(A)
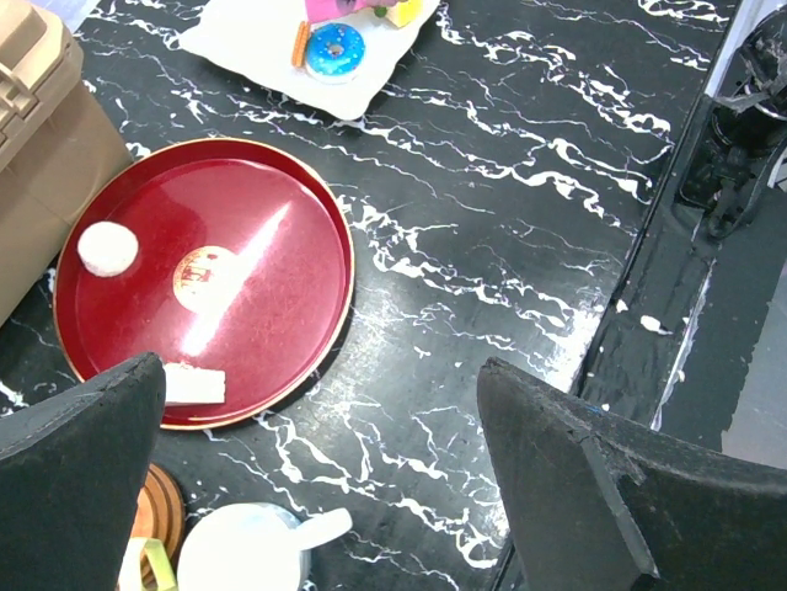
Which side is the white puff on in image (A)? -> Left.
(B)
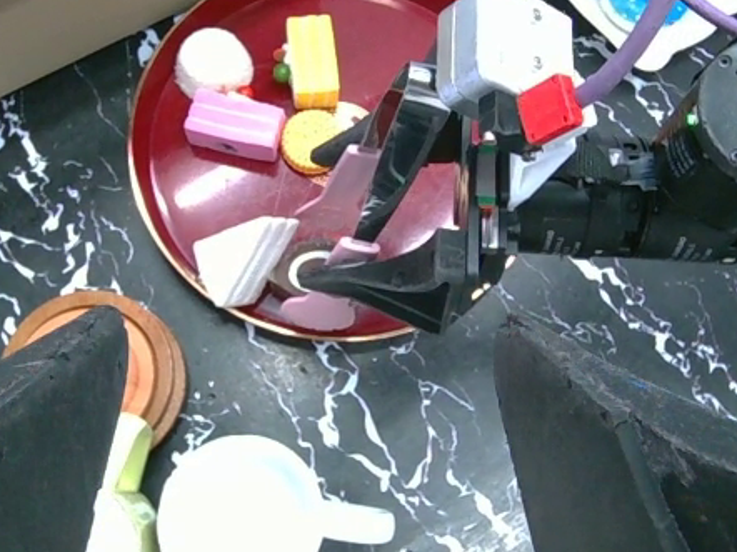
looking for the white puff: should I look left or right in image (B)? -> Left.
